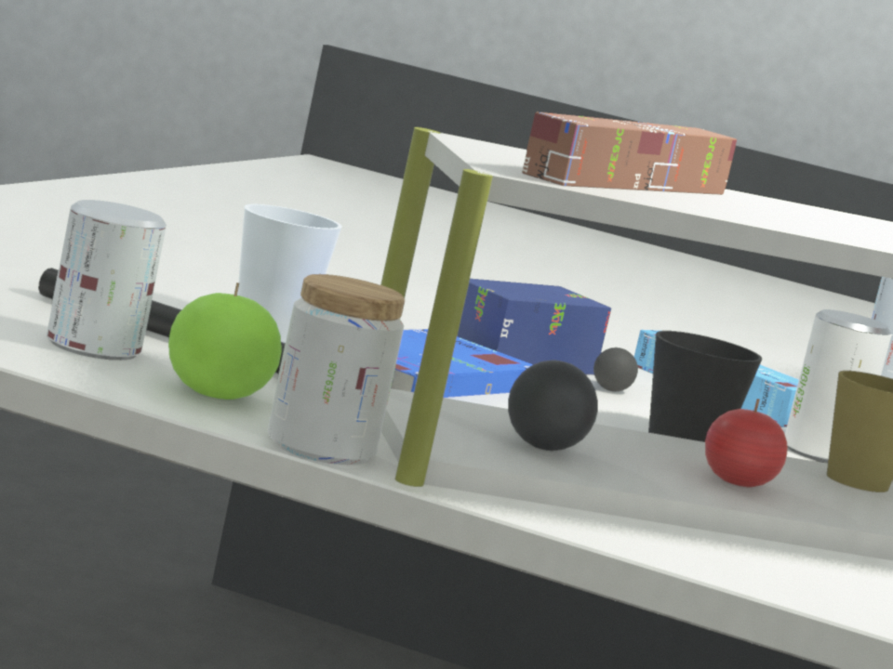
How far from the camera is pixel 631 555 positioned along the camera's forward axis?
1.52 m

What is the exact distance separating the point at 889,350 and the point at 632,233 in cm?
105.2

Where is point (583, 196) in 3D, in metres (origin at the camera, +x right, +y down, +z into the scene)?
(0.093, -0.094, 1.553)

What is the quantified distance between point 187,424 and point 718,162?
0.45 meters

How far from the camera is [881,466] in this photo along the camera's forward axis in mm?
1776

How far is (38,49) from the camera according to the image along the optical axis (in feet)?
14.21

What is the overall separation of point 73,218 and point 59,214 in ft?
1.95

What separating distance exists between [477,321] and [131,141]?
2.41 m

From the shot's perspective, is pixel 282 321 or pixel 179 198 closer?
pixel 282 321

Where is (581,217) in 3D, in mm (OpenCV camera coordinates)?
(92, -80, 1556)

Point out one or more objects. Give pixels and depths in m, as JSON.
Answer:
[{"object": "ball", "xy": [616, 369], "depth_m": 2.014}, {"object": "can", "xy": [106, 280], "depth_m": 1.718}]

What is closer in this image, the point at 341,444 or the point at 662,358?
the point at 341,444

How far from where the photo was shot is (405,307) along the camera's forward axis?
222.0 cm

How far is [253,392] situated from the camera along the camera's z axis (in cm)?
168.7

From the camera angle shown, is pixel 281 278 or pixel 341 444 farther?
pixel 281 278

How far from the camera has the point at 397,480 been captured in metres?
1.57

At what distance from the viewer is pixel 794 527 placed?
1637 mm

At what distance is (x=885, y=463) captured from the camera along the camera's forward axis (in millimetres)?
1776
